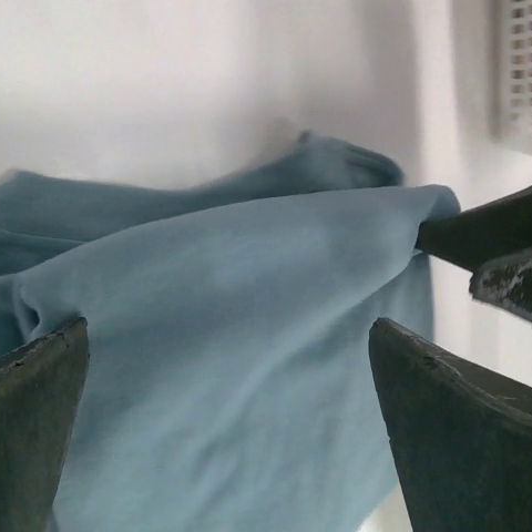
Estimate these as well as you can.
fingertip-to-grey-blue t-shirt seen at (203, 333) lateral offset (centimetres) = left: 1.0
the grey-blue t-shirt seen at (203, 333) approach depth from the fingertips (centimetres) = 2.2
